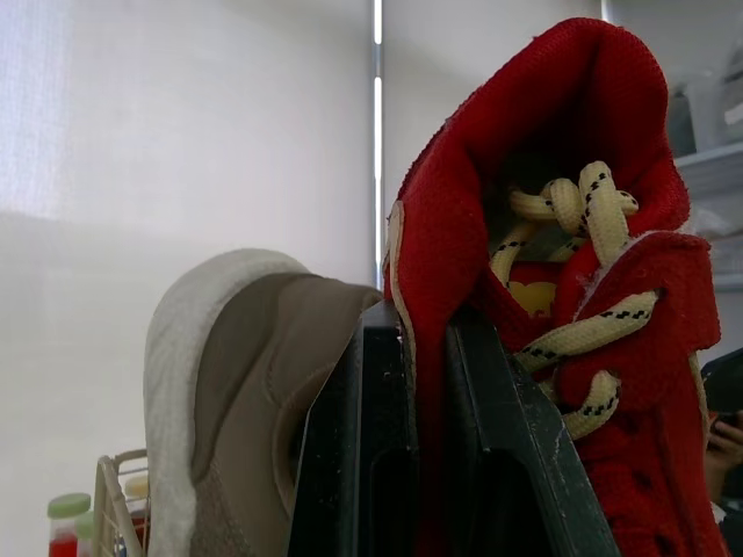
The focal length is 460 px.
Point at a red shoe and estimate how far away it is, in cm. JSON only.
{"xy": [578, 99], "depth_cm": 9.4}
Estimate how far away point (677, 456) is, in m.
0.08
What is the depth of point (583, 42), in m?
0.09
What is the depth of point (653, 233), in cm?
8.0
